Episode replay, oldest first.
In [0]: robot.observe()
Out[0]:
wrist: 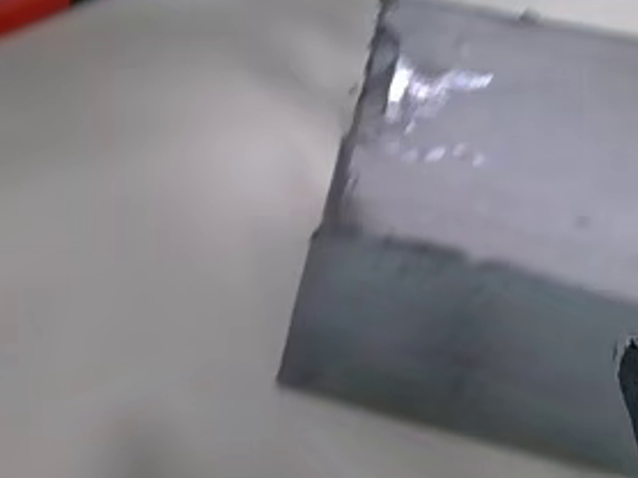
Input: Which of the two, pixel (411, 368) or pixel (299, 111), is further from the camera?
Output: pixel (299, 111)
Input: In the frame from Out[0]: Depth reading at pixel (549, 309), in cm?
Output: 16.0 centimetres
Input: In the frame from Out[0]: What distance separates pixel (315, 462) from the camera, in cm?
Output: 16.0 centimetres
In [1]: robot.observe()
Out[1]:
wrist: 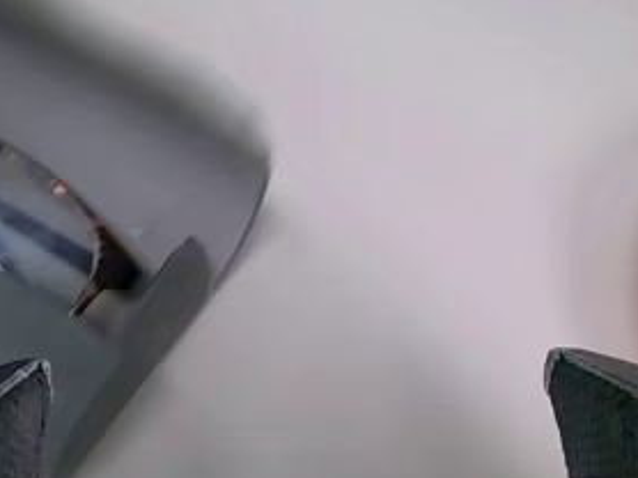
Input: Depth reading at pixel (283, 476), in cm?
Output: 17.1 centimetres
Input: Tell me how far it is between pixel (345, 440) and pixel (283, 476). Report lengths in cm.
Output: 1.6 centimetres
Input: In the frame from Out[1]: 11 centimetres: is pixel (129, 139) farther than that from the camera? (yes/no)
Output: yes
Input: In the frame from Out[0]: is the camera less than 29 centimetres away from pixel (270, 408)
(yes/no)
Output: yes
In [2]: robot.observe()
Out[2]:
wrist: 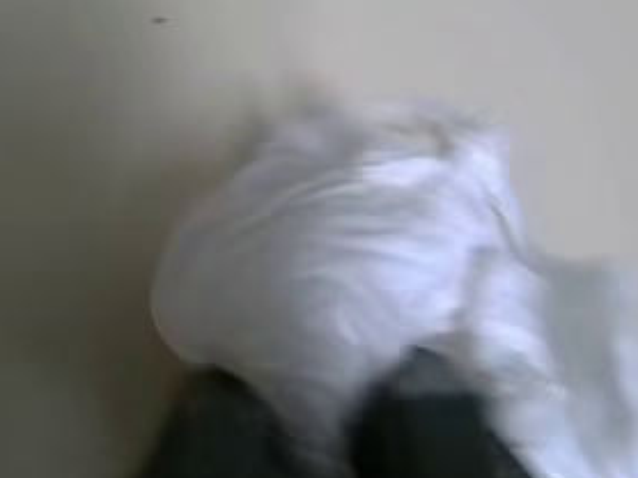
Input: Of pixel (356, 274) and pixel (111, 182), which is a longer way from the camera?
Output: pixel (111, 182)
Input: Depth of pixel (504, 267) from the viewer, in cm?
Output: 10.0 centimetres
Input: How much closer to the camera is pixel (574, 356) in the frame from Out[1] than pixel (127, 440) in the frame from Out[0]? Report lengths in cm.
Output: 5.4 centimetres
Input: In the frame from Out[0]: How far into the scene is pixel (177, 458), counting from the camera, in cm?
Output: 15.6 centimetres
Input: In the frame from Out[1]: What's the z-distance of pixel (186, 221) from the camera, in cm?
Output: 20.6 centimetres
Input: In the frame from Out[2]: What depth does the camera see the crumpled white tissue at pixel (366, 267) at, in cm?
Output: 8.4 centimetres
